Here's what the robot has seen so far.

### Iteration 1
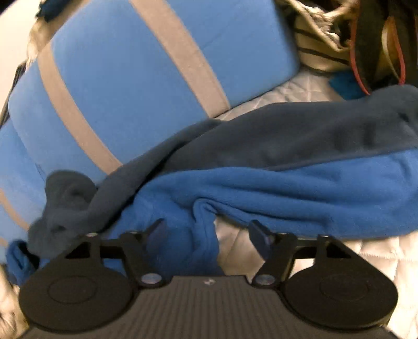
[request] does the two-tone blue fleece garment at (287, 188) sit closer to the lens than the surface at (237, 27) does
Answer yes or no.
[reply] yes
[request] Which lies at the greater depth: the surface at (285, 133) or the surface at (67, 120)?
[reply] the surface at (67, 120)
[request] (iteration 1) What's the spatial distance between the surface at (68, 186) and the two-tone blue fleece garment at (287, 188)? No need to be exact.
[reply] 31 centimetres
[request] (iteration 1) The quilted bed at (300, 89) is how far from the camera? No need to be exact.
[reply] 28 centimetres

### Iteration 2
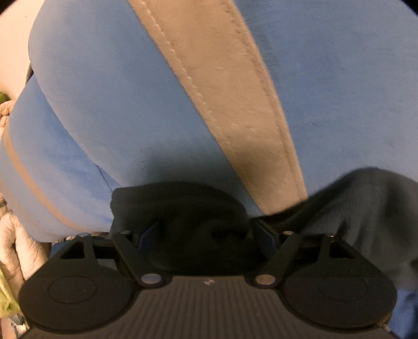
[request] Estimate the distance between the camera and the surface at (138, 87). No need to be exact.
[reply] 12 centimetres

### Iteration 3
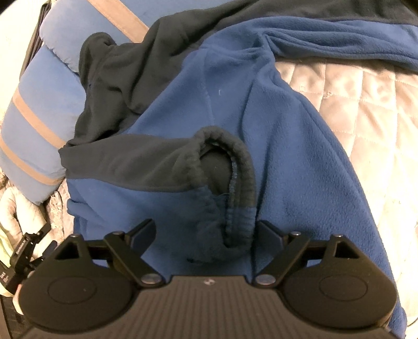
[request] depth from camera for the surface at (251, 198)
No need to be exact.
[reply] 13 centimetres
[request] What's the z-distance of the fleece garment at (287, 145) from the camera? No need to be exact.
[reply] 15 centimetres
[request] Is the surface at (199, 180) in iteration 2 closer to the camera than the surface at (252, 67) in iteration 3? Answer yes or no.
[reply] yes
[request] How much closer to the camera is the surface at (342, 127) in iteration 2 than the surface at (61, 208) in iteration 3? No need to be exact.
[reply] 45 centimetres
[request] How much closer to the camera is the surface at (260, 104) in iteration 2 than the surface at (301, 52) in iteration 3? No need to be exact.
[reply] 6 centimetres
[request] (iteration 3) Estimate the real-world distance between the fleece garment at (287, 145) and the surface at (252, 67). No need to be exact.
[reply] 11 centimetres
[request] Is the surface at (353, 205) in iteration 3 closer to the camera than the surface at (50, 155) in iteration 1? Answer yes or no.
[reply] yes
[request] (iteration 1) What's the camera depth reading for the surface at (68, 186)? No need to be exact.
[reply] 25 centimetres
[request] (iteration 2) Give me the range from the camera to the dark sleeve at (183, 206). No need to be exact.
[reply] 13 centimetres
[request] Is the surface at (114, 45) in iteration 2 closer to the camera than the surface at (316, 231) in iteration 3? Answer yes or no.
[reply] yes
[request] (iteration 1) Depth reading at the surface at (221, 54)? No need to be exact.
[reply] 24 centimetres
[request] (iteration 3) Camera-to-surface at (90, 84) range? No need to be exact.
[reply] 29 centimetres
